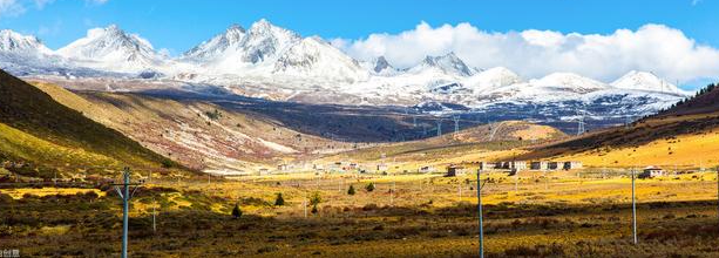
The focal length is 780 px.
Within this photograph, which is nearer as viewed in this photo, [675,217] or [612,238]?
[612,238]

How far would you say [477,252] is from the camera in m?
53.4

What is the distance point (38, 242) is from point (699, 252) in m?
51.1

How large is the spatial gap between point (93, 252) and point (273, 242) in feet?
51.7

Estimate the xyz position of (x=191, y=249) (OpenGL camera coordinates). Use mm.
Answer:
(-12994, -9312, -60750)

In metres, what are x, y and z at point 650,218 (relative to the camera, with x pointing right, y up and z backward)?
(29.33, -9.04, -79.16)

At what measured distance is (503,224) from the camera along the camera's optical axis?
78.3m

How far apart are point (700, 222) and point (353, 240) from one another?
32.1 meters

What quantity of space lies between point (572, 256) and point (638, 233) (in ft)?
51.1

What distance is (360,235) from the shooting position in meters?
71.5

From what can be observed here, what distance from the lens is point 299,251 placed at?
58049 millimetres

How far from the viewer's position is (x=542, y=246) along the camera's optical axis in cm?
5390

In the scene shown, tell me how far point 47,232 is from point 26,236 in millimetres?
3543

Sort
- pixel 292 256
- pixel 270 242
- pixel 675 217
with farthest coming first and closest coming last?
1. pixel 675 217
2. pixel 270 242
3. pixel 292 256

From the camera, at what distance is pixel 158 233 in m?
74.9

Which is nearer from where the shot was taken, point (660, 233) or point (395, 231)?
point (660, 233)

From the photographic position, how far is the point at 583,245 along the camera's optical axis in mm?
53746

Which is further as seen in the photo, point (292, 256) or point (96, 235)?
point (96, 235)

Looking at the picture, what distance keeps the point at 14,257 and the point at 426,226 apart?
39.9m

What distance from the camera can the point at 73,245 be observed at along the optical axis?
62977 mm

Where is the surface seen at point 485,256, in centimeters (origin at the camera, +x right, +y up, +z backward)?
(809, -820, -5057)

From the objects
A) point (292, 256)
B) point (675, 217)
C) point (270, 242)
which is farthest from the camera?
point (675, 217)

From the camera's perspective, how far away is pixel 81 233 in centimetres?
7397
